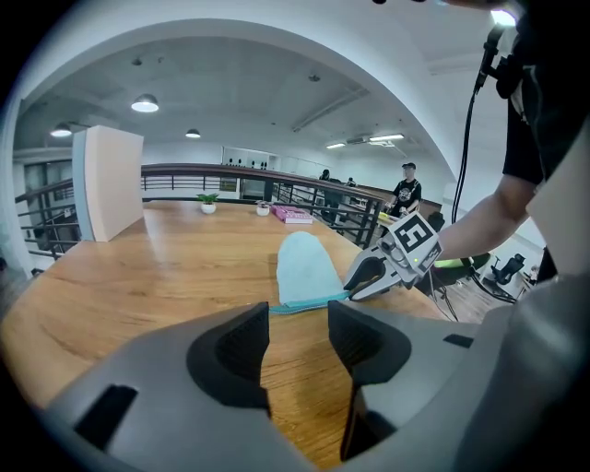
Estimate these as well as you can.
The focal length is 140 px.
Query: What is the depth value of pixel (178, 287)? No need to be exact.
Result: 19 centimetres
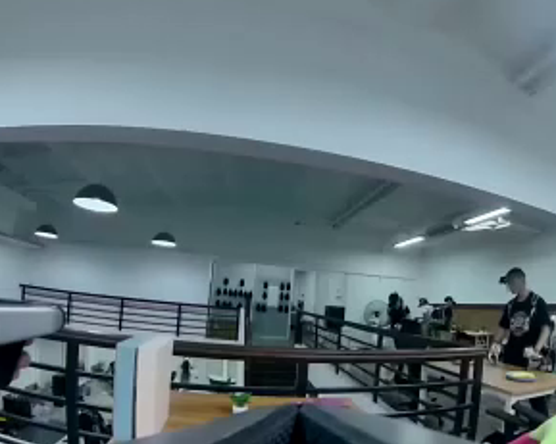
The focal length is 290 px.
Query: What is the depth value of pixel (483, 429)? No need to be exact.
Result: 144 centimetres
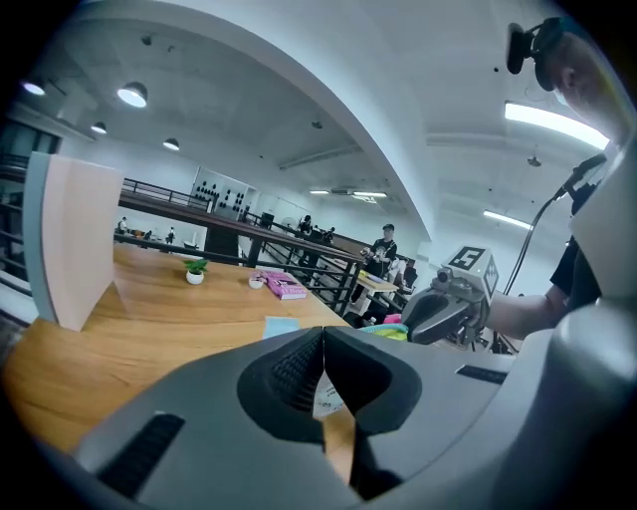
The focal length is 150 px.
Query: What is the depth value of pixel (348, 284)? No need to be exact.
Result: 181 centimetres
